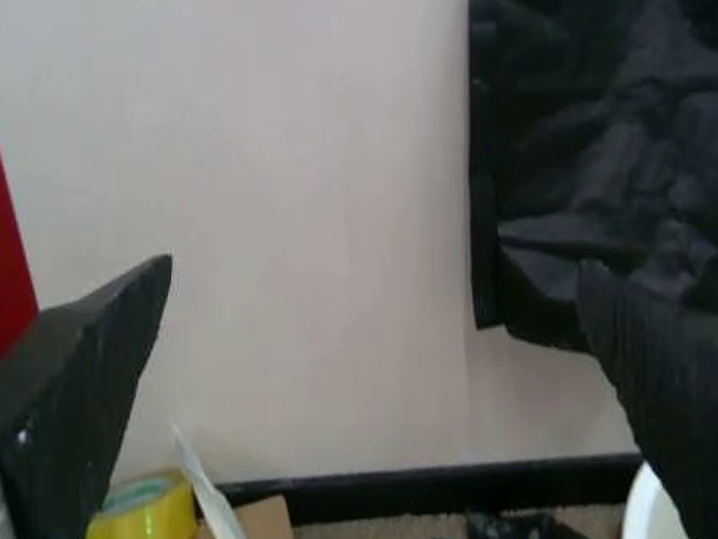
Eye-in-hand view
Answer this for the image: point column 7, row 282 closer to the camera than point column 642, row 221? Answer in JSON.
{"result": false}
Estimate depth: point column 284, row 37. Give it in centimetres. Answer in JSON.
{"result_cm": 46.1}
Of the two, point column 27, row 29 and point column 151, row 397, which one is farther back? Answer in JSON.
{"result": "point column 151, row 397"}
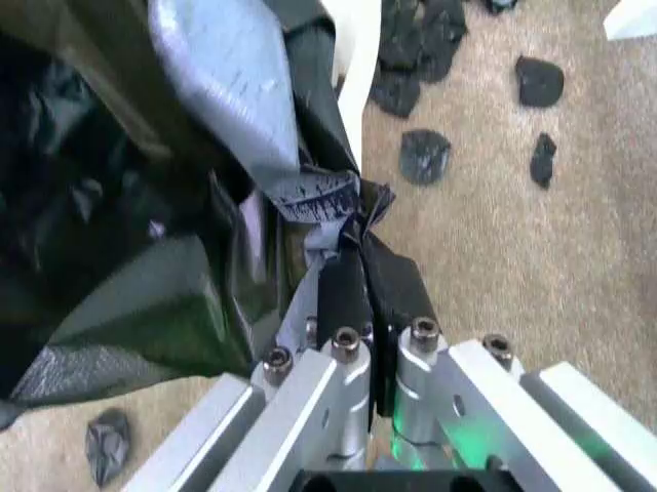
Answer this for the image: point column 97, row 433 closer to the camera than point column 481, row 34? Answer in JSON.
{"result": true}
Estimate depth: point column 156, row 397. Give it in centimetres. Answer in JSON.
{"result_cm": 40.2}
